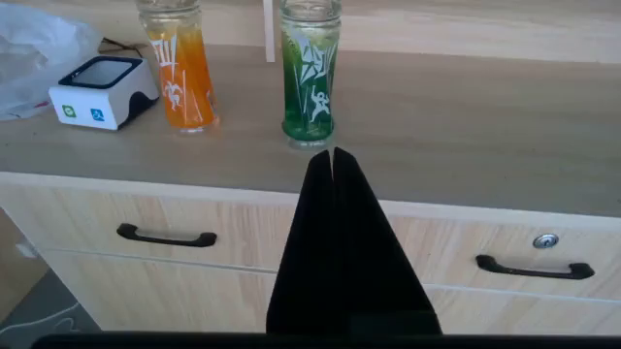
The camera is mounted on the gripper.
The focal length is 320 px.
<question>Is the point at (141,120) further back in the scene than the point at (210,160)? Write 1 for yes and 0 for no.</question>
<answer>1</answer>
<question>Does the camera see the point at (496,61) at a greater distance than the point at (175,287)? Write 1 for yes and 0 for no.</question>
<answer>1</answer>
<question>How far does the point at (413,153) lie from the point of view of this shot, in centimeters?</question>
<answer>43</answer>
